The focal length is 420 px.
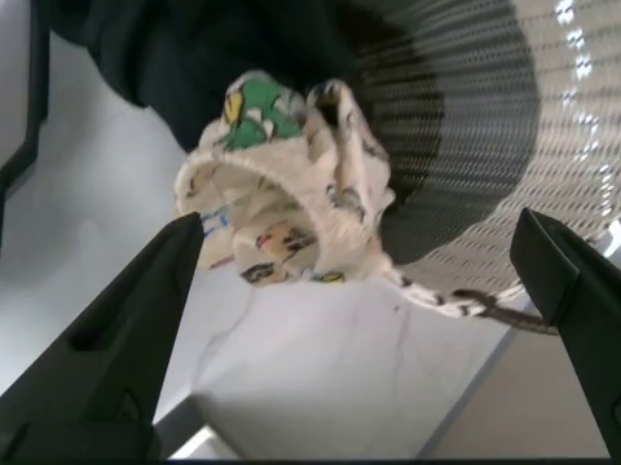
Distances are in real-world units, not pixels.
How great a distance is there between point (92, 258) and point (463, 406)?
901 mm

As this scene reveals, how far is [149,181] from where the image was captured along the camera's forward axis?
60.4cm

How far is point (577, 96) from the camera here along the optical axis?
0.497m

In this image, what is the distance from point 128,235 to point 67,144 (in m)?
0.143

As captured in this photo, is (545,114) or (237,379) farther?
(237,379)

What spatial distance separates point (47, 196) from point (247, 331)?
361 mm

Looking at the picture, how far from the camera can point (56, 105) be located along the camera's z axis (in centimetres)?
53.5

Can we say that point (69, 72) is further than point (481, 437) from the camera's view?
No

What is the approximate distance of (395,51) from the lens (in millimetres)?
608

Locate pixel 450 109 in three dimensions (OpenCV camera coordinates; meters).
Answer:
(0.219, -0.193, 0.639)

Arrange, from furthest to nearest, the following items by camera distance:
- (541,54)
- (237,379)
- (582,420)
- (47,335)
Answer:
(582,420)
(237,379)
(47,335)
(541,54)

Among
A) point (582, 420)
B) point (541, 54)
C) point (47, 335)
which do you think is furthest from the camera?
point (582, 420)

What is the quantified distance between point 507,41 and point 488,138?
13.6 centimetres

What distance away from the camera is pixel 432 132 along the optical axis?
669 millimetres

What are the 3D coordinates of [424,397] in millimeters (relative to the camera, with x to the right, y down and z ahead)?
(269, 387, 966)

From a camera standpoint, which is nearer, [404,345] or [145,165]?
[145,165]

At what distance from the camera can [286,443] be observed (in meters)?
0.798

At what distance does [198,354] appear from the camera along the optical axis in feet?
2.247

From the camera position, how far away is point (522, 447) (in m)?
0.894

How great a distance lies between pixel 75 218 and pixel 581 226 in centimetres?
61.4

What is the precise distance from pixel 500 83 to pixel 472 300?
1.246 feet

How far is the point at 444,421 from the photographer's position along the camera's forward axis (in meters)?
1.012

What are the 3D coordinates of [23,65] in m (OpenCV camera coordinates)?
(-0.219, -0.128, 0.324)
